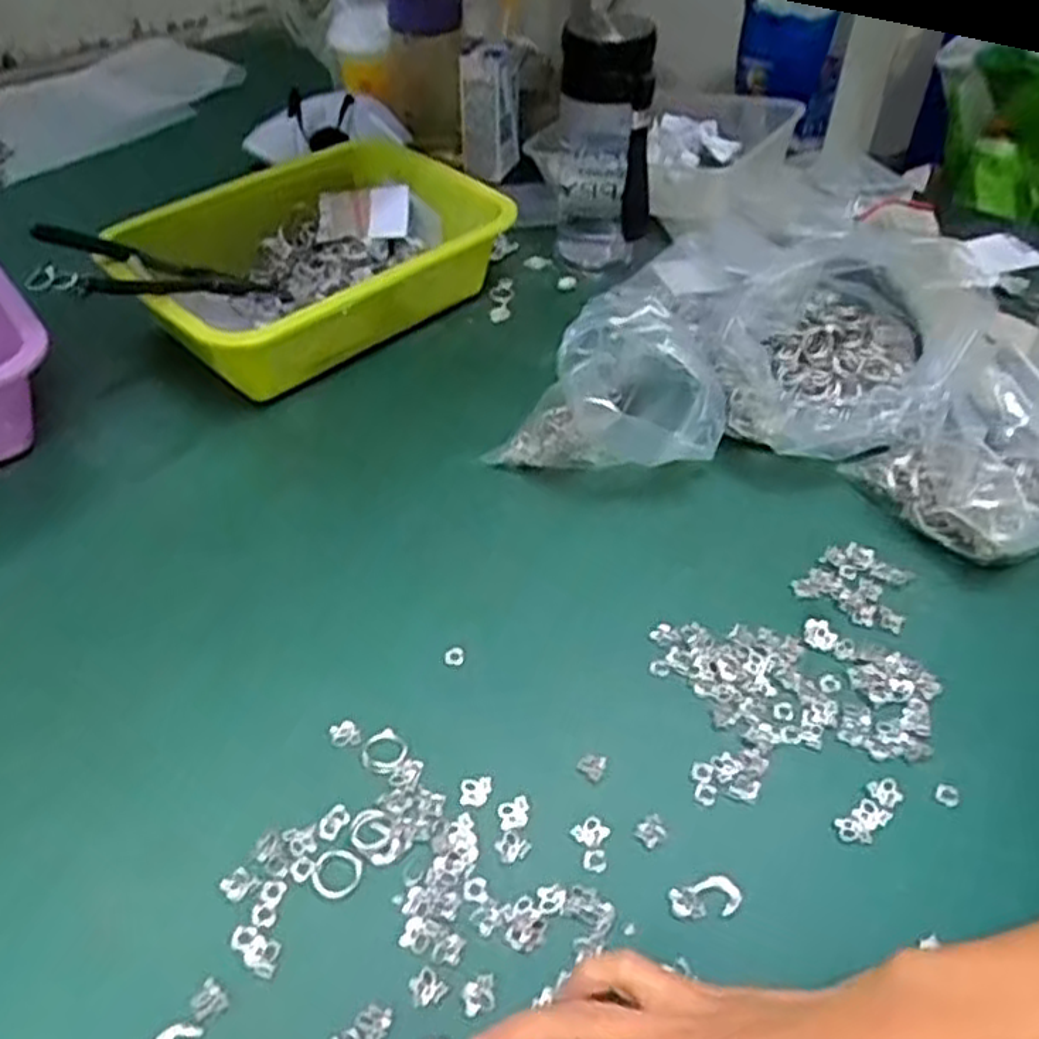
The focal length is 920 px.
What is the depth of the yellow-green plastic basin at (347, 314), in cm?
68.6
